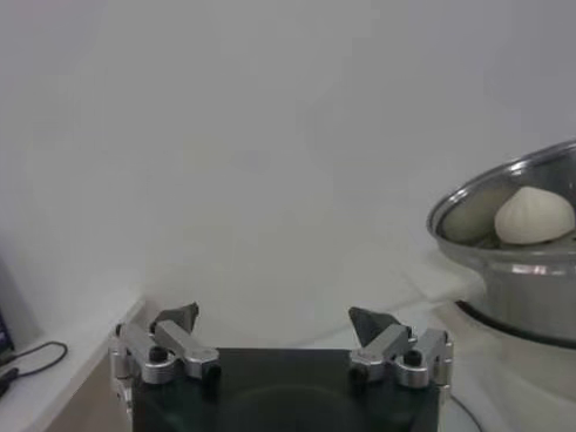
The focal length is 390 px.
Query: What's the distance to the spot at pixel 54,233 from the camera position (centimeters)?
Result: About 70.1 centimeters.
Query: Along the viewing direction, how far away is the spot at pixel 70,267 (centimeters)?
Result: About 71.0 centimeters.
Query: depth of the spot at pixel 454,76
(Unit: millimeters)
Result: About 650 millimeters.
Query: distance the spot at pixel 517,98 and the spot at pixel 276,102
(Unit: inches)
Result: About 15.4 inches.
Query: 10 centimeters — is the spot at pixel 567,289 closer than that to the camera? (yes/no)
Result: No.
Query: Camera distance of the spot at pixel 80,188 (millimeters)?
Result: About 687 millimeters.
